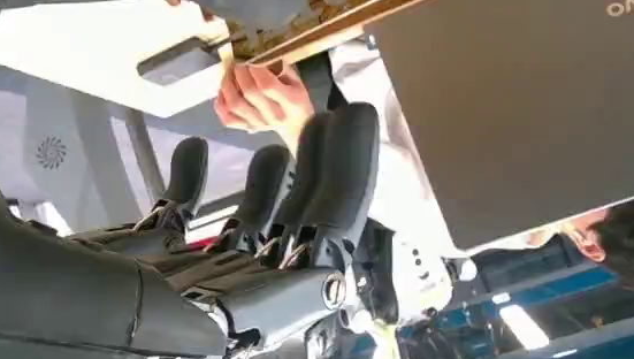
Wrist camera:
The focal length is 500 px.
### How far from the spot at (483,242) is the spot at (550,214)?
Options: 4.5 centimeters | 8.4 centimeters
4.5 centimeters

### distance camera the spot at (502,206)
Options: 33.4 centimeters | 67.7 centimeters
33.4 centimeters

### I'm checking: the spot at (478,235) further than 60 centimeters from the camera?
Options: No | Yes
No

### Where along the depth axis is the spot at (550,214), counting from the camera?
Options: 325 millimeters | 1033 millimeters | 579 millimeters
325 millimeters

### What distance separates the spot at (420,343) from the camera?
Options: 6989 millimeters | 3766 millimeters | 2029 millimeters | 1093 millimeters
2029 millimeters

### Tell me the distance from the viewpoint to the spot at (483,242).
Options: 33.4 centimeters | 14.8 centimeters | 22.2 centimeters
33.4 centimeters

